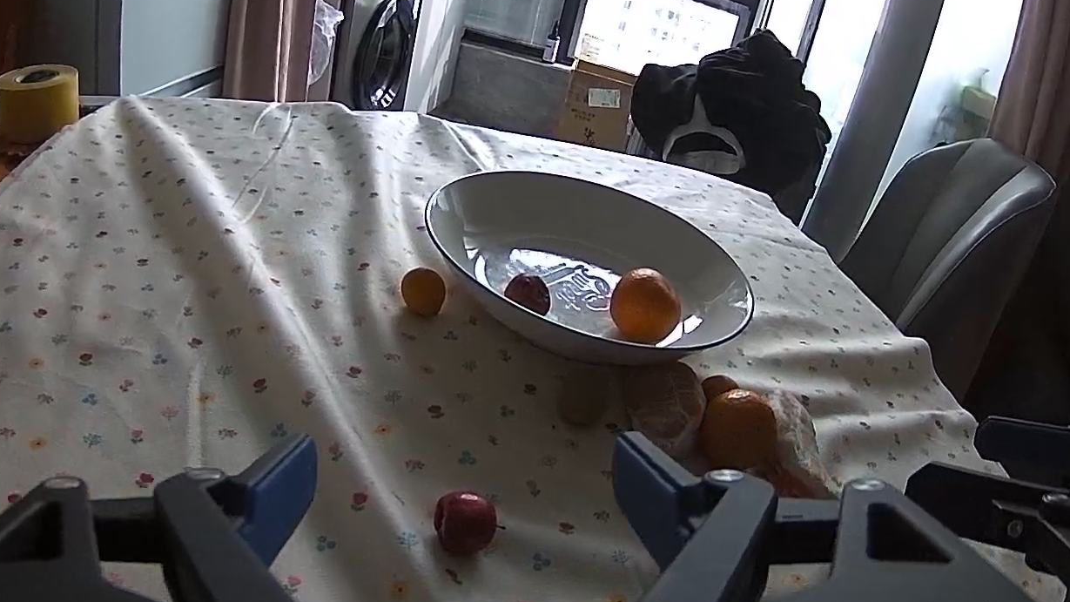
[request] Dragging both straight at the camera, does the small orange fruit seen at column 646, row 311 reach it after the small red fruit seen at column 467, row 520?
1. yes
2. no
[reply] 1.
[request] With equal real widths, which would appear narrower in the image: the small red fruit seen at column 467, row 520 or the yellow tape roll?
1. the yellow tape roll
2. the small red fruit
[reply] 1.
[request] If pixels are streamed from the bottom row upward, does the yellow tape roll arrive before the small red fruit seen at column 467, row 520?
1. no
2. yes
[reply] 1.
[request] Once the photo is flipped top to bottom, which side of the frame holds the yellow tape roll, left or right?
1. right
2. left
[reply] 2.
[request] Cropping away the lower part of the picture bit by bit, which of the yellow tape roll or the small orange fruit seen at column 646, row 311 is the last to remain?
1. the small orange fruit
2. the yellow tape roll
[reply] 2.
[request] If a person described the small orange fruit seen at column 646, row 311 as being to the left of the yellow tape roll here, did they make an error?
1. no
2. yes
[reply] 2.
